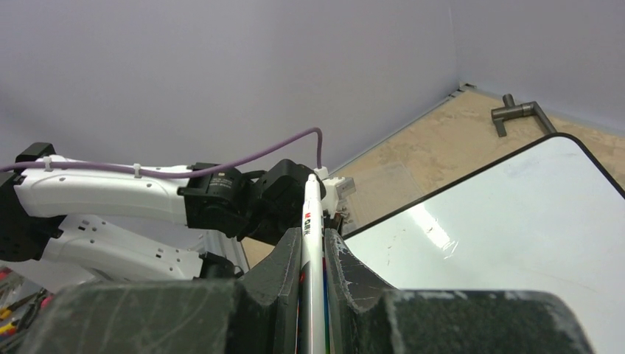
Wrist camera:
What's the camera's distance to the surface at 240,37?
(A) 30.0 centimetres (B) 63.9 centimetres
B
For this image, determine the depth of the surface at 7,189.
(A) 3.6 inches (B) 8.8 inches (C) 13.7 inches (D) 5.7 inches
C
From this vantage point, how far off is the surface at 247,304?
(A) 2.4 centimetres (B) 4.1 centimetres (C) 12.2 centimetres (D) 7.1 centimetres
B
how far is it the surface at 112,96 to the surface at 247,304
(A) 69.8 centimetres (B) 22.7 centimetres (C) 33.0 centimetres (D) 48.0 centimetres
A
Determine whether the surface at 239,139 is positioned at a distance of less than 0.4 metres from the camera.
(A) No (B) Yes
A
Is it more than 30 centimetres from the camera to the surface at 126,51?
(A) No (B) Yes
B
